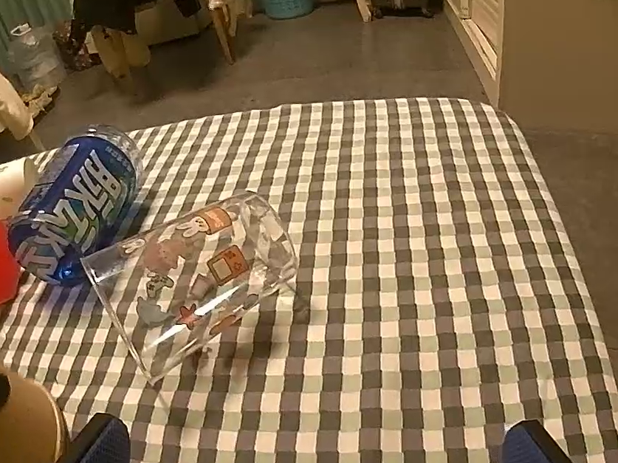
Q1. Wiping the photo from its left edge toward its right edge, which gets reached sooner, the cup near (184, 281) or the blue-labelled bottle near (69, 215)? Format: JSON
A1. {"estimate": "the blue-labelled bottle"}

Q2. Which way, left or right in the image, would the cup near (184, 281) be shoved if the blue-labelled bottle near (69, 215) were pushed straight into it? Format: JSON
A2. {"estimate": "right"}

